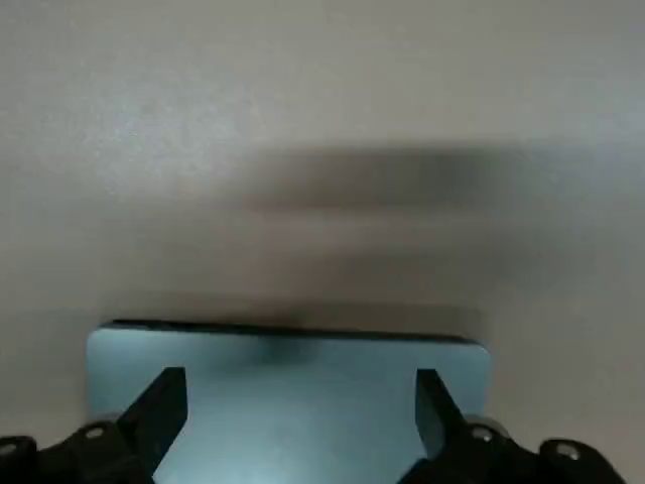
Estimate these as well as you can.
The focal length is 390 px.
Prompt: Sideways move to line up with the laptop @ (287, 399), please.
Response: 0.5 in left

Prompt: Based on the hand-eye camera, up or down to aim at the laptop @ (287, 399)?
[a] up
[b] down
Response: [b]

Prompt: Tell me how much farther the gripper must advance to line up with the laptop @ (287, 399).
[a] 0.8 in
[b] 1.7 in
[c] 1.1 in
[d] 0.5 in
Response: [b]

